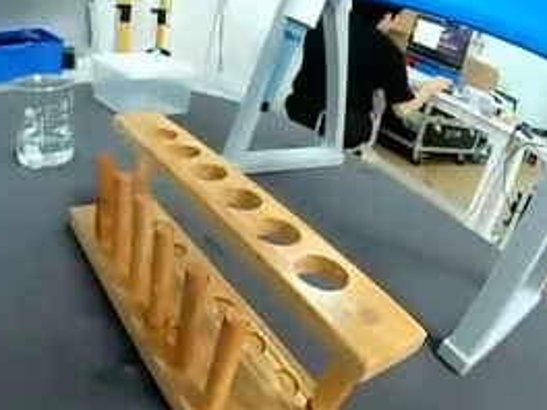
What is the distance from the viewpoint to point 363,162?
56.4 cm

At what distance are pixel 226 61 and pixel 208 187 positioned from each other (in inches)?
106.10

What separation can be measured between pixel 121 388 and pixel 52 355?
43mm

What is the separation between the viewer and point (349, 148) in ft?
5.94

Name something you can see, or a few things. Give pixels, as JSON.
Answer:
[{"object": "beaker", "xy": [44, 119]}, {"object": "rack", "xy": [226, 299]}]

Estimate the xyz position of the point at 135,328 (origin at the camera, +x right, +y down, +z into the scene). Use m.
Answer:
(-0.072, 0.064, 0.215)

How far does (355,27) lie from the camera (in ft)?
5.28

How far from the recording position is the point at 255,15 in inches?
106.51

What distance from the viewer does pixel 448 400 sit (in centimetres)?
23.4

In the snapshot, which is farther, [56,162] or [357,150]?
[357,150]

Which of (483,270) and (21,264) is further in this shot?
(483,270)

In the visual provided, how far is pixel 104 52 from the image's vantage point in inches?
83.45

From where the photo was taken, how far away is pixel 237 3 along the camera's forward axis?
101.73 inches

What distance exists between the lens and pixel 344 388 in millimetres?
161

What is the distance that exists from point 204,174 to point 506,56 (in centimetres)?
609.8

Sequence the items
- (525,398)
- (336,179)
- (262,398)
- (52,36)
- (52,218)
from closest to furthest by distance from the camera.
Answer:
(262,398)
(525,398)
(52,218)
(336,179)
(52,36)

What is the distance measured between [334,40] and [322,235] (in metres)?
0.22

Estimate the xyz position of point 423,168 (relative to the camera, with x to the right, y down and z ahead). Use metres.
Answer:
(1.174, -0.311, 3.275)
